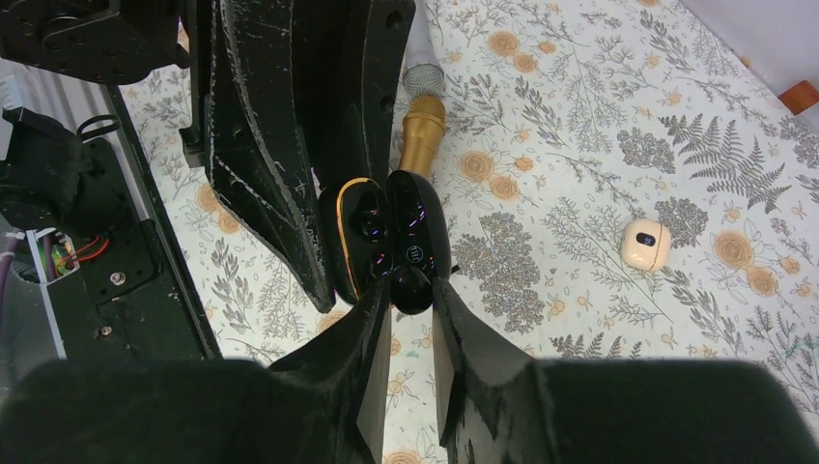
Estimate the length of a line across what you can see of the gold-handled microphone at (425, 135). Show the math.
True span ~ 4.2 cm
Opposite edges: (403, 128), (440, 140)
Span in pixels = sqrt((440 - 403)**2 + (140 - 128)**2) = 39 px
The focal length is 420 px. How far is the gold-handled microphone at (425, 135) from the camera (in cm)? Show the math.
Distance from the camera = focal length * true span / span in pixels = 420 * 4.2 / 39 = 45.2 cm
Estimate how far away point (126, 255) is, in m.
0.447
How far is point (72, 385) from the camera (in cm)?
3.3
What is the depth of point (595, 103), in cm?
50.4
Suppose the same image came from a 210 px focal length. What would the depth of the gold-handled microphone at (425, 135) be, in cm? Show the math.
Distance from the camera = focal length * true span / span in pixels = 210 * 4.2 / 39 = 22.6 cm
